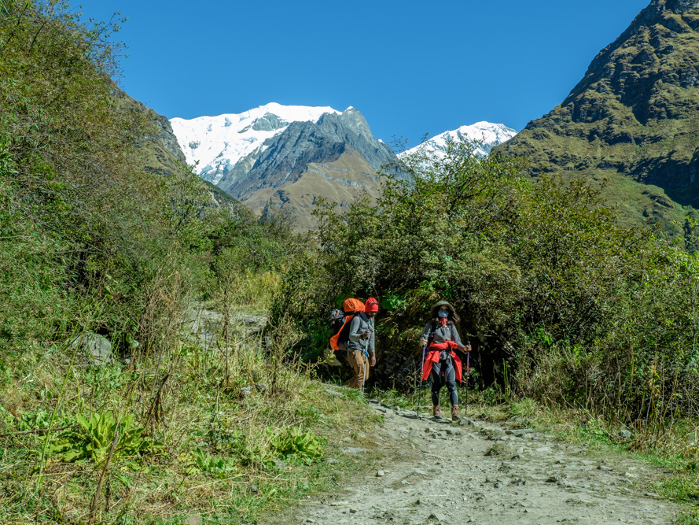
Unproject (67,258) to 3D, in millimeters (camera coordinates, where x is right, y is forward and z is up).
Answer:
(-4332, 7995, 60)

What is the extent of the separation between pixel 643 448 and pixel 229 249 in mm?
23058

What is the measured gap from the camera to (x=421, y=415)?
896 cm

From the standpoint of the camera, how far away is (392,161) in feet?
44.5

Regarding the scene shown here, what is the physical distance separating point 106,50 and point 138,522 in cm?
1262

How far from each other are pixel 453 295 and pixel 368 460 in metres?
5.53

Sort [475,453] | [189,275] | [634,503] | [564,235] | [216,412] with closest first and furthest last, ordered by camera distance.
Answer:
[634,503] < [216,412] < [475,453] < [189,275] < [564,235]

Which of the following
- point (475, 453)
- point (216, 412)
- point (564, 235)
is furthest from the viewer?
point (564, 235)

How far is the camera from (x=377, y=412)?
8.25 meters

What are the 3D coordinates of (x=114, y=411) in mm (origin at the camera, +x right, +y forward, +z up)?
(-2131, 4734, -1346)

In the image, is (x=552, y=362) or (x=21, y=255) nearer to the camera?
(x=21, y=255)

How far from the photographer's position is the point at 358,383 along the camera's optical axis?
943 centimetres

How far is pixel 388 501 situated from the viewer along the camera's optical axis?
476 centimetres

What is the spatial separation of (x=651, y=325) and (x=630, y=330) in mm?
295

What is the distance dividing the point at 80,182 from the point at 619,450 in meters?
10.1

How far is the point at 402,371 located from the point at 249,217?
29.7 m

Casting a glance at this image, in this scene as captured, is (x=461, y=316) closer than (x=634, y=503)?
No

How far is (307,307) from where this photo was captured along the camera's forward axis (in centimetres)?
1298

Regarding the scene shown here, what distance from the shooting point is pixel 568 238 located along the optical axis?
10.2 metres

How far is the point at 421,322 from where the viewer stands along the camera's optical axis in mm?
10981

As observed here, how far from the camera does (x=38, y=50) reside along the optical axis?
37.0 ft

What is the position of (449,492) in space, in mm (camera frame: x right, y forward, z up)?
(946, 5059, -2180)
